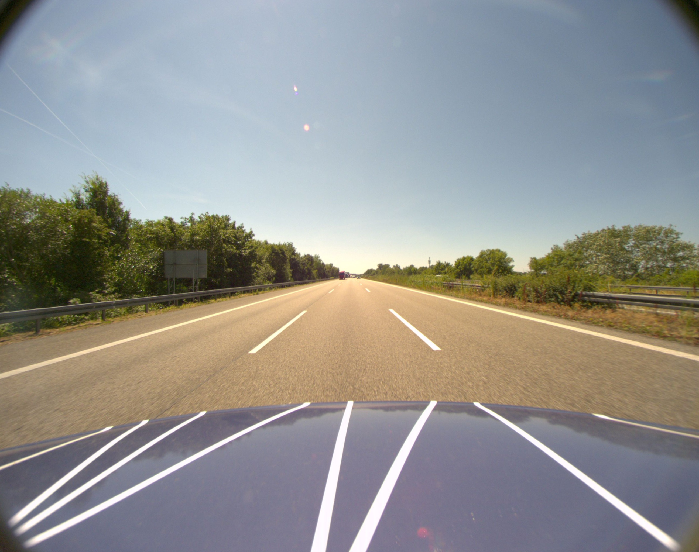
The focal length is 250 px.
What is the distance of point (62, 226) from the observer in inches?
413

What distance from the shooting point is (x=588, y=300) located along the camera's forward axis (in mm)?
8502

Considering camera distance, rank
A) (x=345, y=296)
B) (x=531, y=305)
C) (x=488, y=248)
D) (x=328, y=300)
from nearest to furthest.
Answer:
(x=531, y=305)
(x=328, y=300)
(x=345, y=296)
(x=488, y=248)

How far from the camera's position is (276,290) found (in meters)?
30.4

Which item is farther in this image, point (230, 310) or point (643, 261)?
point (643, 261)

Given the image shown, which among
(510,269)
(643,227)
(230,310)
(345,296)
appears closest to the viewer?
(230,310)

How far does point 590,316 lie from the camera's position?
7.62 meters

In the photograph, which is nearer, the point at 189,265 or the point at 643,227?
the point at 189,265

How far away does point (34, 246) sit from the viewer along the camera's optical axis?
990cm

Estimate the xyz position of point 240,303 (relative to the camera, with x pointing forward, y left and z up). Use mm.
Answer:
(15959, 7195, -1616)

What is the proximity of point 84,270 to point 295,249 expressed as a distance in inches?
1865

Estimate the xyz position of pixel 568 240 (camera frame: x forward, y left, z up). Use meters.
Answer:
(45.90, -40.65, 7.20)

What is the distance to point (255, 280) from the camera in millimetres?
34284

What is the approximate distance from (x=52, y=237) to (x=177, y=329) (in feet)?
24.4

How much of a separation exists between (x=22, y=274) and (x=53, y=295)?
4.40 feet

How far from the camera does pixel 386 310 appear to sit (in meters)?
11.4

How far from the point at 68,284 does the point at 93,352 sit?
10675mm

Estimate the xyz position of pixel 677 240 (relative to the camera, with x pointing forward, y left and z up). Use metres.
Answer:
(31.65, -42.14, 4.92)

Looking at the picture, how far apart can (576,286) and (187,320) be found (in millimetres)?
15259

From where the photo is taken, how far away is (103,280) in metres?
13.7

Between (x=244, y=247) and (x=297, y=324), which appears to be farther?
(x=244, y=247)

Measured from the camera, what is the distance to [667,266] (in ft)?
101

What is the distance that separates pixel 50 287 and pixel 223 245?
14011 millimetres
